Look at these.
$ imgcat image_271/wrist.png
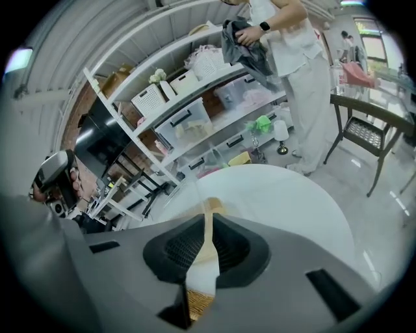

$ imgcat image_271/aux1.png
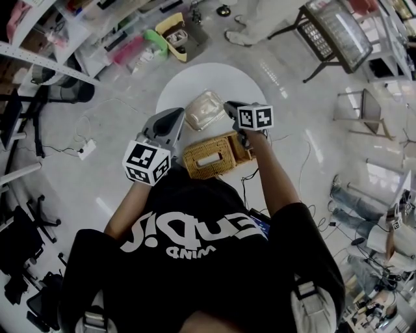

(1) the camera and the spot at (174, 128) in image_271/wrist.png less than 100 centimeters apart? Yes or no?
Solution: Yes.
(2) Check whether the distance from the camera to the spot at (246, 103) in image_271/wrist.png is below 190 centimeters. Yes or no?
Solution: Yes.
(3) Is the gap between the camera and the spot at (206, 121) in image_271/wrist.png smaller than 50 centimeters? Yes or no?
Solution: No.
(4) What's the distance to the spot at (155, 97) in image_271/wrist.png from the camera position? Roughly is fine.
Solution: 70 centimeters.
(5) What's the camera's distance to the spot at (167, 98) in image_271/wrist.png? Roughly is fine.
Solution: 78 centimeters.
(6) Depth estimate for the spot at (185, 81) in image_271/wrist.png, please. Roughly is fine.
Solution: 71 centimeters.
